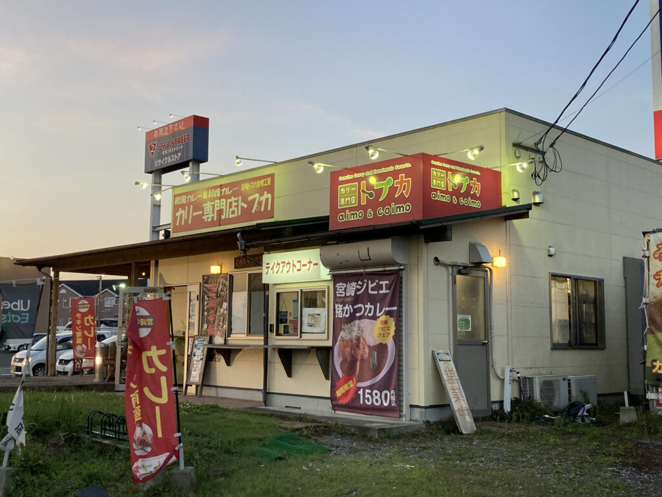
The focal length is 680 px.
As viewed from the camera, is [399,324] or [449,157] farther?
[449,157]

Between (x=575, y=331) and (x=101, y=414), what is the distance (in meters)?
8.36

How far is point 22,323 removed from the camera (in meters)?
13.7

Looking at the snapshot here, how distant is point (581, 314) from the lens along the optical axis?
41.8 ft

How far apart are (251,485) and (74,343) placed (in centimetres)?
1235

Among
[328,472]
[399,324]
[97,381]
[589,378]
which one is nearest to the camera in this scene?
[328,472]

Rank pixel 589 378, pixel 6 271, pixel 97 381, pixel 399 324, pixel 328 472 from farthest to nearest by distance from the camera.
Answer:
pixel 6 271 > pixel 97 381 > pixel 589 378 > pixel 399 324 > pixel 328 472

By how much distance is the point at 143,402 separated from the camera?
20.4 feet

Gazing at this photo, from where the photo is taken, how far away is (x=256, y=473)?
6934 mm

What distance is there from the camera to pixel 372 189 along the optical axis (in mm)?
11648

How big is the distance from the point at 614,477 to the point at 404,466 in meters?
2.06

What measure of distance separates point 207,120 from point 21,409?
17798 millimetres

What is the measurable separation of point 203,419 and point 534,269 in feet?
20.1

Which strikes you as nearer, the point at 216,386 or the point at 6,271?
the point at 216,386

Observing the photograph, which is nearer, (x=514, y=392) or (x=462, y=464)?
(x=462, y=464)

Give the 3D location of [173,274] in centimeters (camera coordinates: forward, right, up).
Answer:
(1516, -349, -57)

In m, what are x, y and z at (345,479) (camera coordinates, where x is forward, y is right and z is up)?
(6.67, 0.14, -2.25)

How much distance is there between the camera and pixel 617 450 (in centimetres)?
802

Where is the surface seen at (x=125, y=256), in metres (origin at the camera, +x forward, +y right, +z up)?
(15.60, -4.70, -0.18)

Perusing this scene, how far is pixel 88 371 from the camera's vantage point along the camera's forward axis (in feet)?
68.6

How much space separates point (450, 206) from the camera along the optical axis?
36.2 ft

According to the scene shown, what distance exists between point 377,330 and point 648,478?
4.53 metres

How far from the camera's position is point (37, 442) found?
764 centimetres
